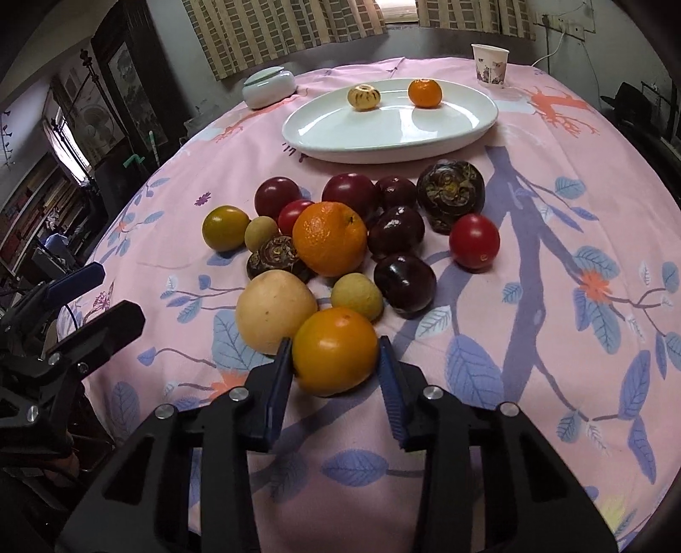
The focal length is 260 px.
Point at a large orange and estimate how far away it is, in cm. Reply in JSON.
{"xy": [330, 235], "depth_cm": 13.9}
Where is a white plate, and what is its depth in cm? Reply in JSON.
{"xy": [398, 131], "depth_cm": 25.3}
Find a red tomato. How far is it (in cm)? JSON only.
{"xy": [473, 237], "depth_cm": 12.6}
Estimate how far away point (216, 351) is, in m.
0.14
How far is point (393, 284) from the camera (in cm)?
12.7
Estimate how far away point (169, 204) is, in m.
0.32
